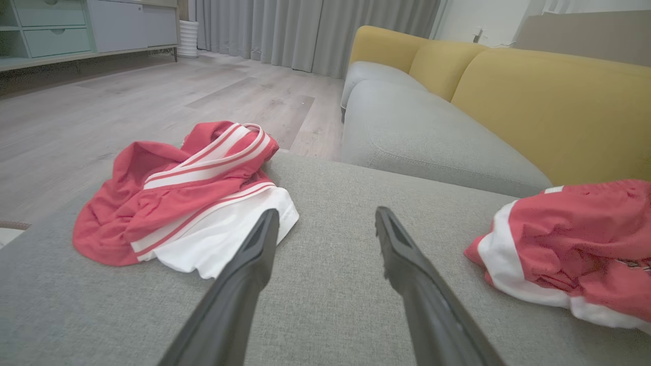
1. I need to know: is the spot at (485, 349) nearer the camera than the spot at (87, 248) is? Write 1 for yes and 0 for no.
1
2. I need to know: is the spot at (522, 183) over 100 centimeters from the camera? Write 1 for yes and 0 for no.
0
3. Is it more than 680 centimeters from the camera to the spot at (242, 50)? Write 1 for yes and 0 for no.
0
4. Please compare the spot at (287, 103) and the spot at (555, 192) and say which is nearer to the camera.
spot at (555, 192)
5. Give me the range from the camera to the spot at (127, 19). (Unit: centimeters) Roughly is fine. Just the number.
178
6. Give an estimate of the distance between the spot at (287, 103) and the spot at (87, 248). (Unit: centimeters) Roughly is fine. Just the number.
194
7. How far apart are the spot at (485, 349) and the spot at (127, 19) in real space, point to point? (Unit: centimeters) Roughly is fine. Just the number.
267
8. Estimate the true distance between the spot at (522, 183) and the spot at (555, 192). (Unit: centimeters) Roughly is fine. Just the number.
49
